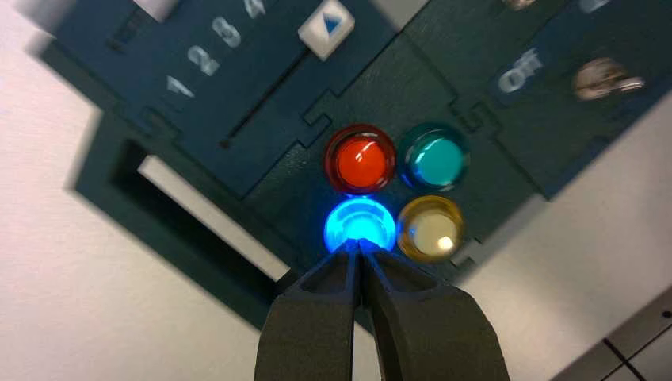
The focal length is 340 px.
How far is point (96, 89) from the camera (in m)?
0.138
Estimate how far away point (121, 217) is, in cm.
15.2
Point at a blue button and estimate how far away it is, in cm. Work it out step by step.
Position in the image: (360, 226)
Endpoints: (325, 224), (394, 222)
Apparent size = sqrt((394 - 325)**2 + (224 - 222)**2) = 69 px
Physical size ~ 3.1 cm
Depth = focal length * physical size / apparent size = 340 * 3.1 / 69 = 15.3 cm
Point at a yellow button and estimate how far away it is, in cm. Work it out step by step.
Position in the image: (430, 227)
Endpoints: (428, 262), (433, 195)
Apparent size = sqrt((433 - 428)**2 + (262 - 195)**2) = 67 px
Physical size ~ 3.2 cm
Depth = focal length * physical size / apparent size = 340 * 3.2 / 67 = 16.2 cm
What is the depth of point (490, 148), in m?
0.156
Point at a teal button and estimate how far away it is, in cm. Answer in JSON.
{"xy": [433, 157], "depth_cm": 14.6}
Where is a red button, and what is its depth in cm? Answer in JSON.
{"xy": [360, 159], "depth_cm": 14.4}
